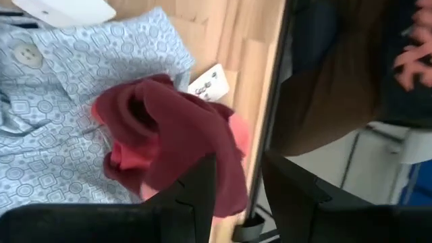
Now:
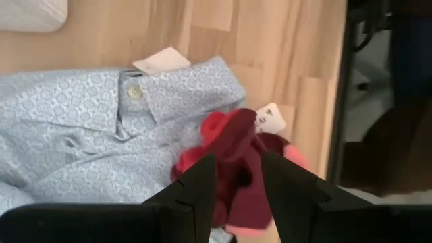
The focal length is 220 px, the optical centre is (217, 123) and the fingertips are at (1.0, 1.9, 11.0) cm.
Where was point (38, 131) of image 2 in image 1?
out of view
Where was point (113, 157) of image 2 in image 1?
[4, 159]
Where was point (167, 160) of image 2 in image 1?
[96, 149]
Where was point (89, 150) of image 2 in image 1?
out of view
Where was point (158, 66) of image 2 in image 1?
[66, 13]
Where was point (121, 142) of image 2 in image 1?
[16, 136]
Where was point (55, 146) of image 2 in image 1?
out of view
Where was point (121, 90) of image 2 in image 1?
[0, 52]
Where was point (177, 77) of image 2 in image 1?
[104, 38]
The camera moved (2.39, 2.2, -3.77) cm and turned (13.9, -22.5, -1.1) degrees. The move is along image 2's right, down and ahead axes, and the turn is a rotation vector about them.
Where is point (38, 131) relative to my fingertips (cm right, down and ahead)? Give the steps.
In image 1: out of view, so can't triangulate
Depth ≈ 17.3 cm
Right of the camera ≈ -14.4 cm
Down from the camera ≈ 0.7 cm
Offset = (right, down, depth) - fingertips = (-14.4, 0.7, 17.3) - (1.0, 1.9, 11.0) = (-15.4, -1.2, 6.3) cm
Between the fingers? no
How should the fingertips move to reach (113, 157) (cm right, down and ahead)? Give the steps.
In image 1: (4, 159)
Lens distortion: small
Corrected for the turn = (4, 159) rotated by (-13.9, 22.5, 1.1) degrees = (122, 199)
Shift in y = 199 - 157 = 42 px
Pixels from centre = 199 - 123 = 76 px
Depth = (focal length * move down - pixels from centre * move ahead) / shift = (220 * 2.2 - 76 * (-3.77)) / 42 = (484 - (-286.52)) / 42 = 770.52 / 42 = 18.3 cm
Right of the camera ≈ -8.9 cm
Down from the camera ≈ 2.9 cm
Offset = (right, down, depth) - fingertips = (-8.9, 2.9, 18.3) - (1.0, 1.9, 11.0) = (-9.9, 1.0, 7.3) cm
Between the fingers? no
